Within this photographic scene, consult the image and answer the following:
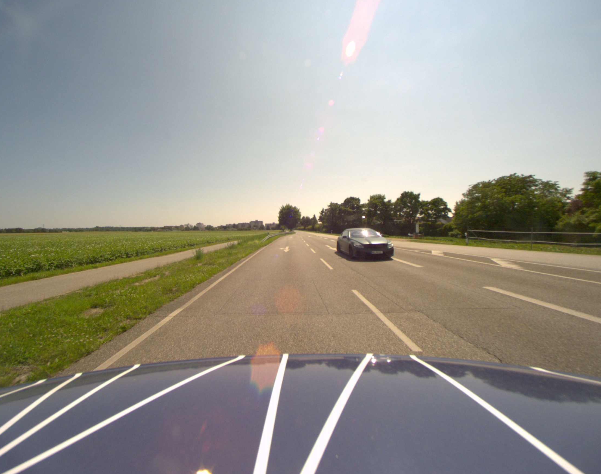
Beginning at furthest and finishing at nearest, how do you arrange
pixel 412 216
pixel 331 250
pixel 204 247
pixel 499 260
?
pixel 412 216
pixel 204 247
pixel 331 250
pixel 499 260

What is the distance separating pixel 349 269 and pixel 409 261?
10.3 ft

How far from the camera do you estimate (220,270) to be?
9373mm

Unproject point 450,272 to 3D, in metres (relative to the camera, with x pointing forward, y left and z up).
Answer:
(8.71, -5.00, -1.19)

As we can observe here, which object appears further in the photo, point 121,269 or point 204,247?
point 204,247

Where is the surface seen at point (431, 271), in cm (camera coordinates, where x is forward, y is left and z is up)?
(898, -454, -119)

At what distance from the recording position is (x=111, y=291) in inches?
259

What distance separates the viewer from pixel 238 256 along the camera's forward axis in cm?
1455

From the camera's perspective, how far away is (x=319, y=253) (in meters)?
15.4

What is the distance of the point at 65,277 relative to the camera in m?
9.39

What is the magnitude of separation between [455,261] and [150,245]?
870 inches

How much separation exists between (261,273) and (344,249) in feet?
17.9

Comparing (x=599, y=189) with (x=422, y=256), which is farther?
(x=599, y=189)

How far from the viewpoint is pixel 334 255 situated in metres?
14.4

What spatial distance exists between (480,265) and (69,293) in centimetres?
1383

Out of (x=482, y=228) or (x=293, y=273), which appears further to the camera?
(x=482, y=228)

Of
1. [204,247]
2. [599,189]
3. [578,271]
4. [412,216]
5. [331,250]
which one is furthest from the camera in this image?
[412,216]

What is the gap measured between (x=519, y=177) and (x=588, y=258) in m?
59.0

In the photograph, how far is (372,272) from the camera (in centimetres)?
902

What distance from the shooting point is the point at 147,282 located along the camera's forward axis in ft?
25.9

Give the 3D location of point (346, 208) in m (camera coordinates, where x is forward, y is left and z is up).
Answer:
(78.68, -14.21, 8.87)

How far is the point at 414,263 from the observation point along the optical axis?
10.8 metres

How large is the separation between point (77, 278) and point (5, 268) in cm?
256
